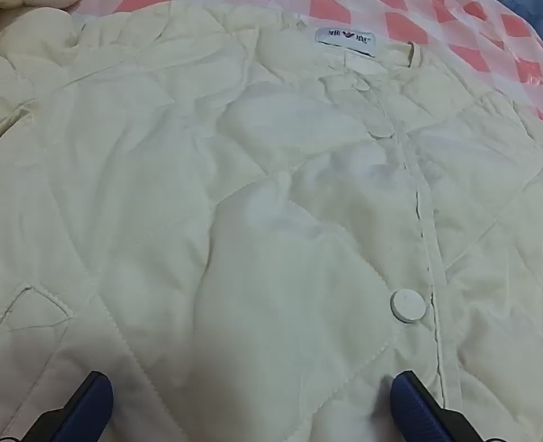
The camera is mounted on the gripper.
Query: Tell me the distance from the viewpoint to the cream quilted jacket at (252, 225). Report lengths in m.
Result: 0.145 metres.
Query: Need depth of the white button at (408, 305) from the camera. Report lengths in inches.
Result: 5.0 inches.
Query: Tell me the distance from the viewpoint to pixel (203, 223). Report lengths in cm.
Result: 14.6 centimetres.
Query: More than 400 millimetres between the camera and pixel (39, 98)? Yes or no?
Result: No.
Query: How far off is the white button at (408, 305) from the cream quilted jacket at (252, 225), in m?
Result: 0.072 metres.
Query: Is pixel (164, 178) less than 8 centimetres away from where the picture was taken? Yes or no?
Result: No.
